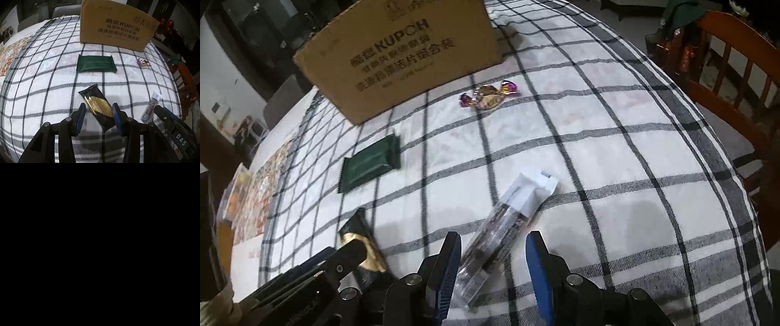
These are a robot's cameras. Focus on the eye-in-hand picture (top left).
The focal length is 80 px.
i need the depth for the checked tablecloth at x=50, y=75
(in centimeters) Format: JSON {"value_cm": 15.3}
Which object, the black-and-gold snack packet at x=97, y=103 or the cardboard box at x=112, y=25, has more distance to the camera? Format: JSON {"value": "cardboard box"}
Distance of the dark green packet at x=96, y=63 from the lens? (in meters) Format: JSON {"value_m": 0.172}
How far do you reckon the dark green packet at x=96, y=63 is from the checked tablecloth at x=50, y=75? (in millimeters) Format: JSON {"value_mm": 113}
